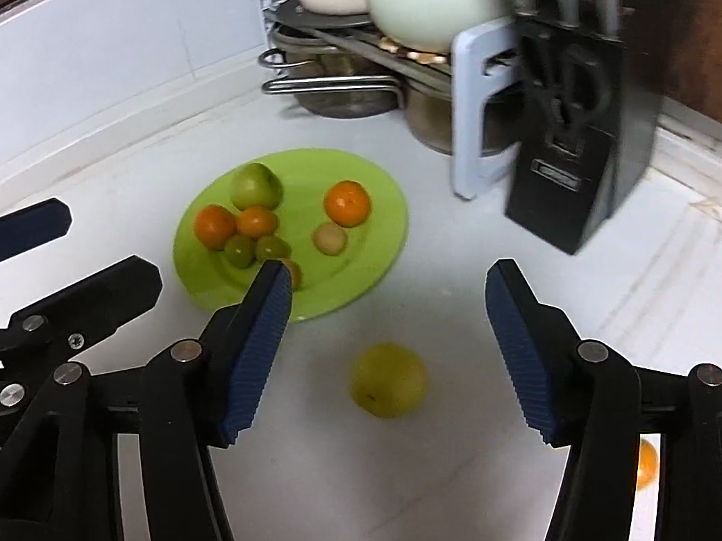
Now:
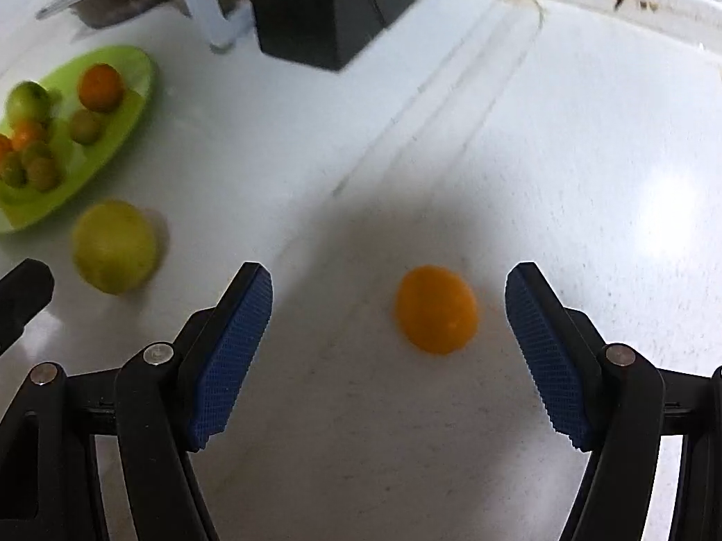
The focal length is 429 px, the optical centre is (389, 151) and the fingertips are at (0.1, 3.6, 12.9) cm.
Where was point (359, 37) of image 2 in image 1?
[593, 228]
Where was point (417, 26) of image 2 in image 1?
[631, 220]
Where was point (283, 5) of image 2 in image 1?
[543, 187]
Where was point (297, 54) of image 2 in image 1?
[540, 230]
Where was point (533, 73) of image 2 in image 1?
[711, 287]
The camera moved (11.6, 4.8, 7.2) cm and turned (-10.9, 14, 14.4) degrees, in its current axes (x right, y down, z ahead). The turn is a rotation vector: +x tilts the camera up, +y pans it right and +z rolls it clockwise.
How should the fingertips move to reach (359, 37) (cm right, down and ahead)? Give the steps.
In image 1: (593, 228)
Lens distortion: too large to triangulate
Depth by eye: about 30.7 cm
Right of the camera: about -2.2 cm
Down from the camera: about -8.4 cm
Offset = (right, down, depth) - fingertips = (-2.2, -8.4, 30.7) - (0.1, 3.6, 12.9) = (-2.3, -12.0, 17.8) cm
Between the fingers? no
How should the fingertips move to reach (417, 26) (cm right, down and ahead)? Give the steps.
In image 1: (631, 220)
Lens distortion: too large to triangulate
Depth by eye: about 33.8 cm
Right of the camera: about 2.3 cm
Down from the camera: about -10.1 cm
Offset = (right, down, depth) - fingertips = (2.3, -10.1, 33.8) - (0.1, 3.6, 12.9) = (2.2, -13.7, 20.9) cm
Between the fingers? no
